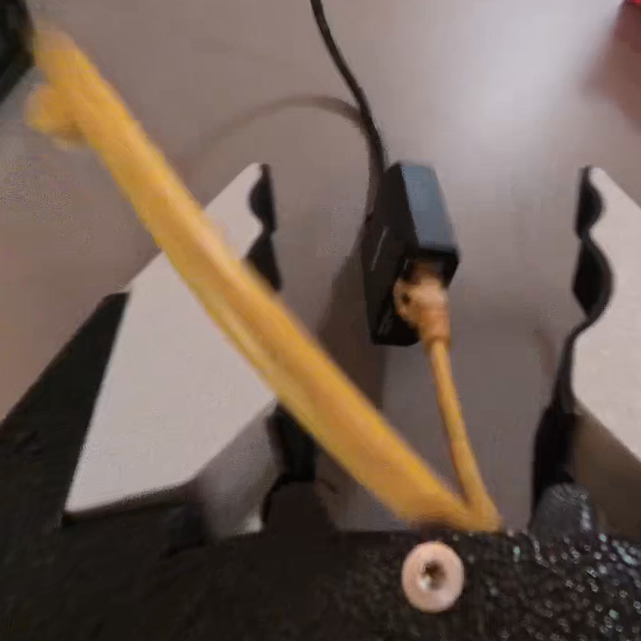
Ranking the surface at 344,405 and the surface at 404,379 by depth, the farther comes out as the surface at 404,379.
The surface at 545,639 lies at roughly 1.9 inches from the camera.
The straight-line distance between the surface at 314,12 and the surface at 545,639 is 13.4 inches.
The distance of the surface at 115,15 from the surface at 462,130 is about 8.1 inches.
